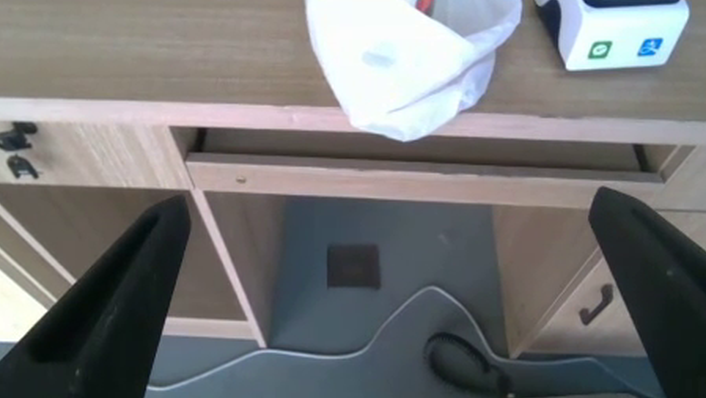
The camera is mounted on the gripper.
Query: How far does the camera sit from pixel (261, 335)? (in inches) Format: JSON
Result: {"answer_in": 37.0}
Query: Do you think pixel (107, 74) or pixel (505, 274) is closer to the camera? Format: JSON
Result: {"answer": "pixel (107, 74)"}
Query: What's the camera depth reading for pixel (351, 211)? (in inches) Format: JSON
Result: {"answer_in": 46.4}
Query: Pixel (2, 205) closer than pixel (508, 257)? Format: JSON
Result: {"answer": true}
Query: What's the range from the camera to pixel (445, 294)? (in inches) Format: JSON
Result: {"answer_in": 41.9}
